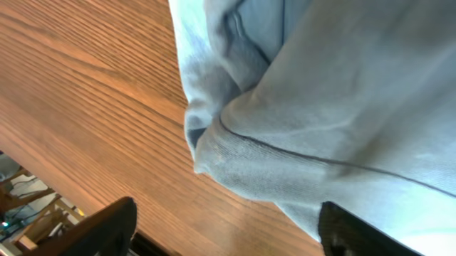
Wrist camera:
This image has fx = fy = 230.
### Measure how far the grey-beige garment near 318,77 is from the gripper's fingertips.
7.2 cm.

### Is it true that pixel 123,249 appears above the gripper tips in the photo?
No.

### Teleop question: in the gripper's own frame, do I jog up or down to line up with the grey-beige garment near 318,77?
Up.

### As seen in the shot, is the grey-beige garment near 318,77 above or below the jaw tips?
Above.

